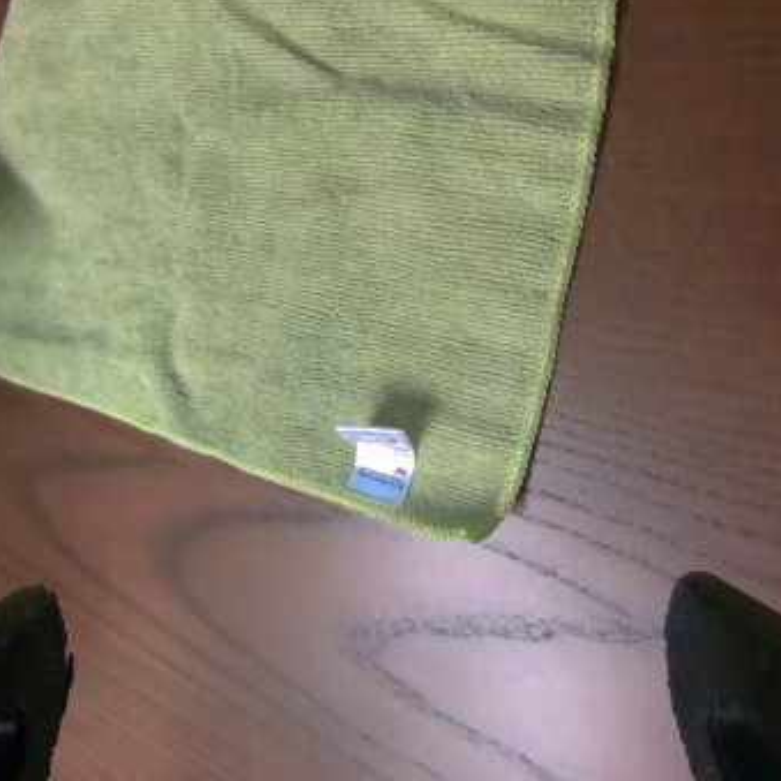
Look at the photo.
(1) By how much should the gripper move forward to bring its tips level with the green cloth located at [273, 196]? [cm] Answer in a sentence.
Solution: Ignoring sideways offset, the green cloth located at [273, 196] is ahead of the fingertips along the gripper's pointing direction by 18.8 cm.
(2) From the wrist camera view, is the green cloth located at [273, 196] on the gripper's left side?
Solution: yep
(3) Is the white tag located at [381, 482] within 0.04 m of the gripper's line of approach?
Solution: nope
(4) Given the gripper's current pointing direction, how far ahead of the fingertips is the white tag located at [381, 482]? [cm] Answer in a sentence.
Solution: Counting only the direction the gripper points, the white tag located at [381, 482] is ahead of the jaw tips by 13.9 cm.
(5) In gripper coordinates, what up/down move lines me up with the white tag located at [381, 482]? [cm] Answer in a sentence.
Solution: The up/down move of the end effector in its own frame that lines it up with the white tag located at [381, 482] is 6.9 cm down.
